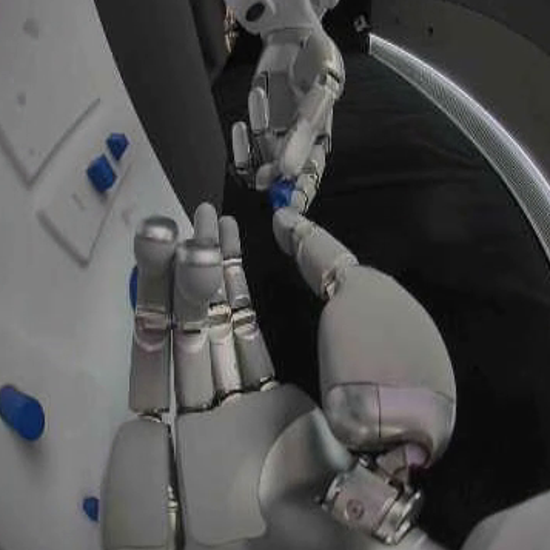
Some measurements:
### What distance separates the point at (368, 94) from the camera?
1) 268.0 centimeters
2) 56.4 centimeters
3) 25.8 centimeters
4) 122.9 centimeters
4)

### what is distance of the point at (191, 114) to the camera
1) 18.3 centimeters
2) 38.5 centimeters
2)

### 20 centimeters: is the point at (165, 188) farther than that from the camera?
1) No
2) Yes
2)

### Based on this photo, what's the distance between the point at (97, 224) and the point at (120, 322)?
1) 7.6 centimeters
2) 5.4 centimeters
1)

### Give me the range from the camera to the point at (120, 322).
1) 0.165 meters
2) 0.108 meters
1)

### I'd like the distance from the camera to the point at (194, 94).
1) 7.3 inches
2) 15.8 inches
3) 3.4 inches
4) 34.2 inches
2)

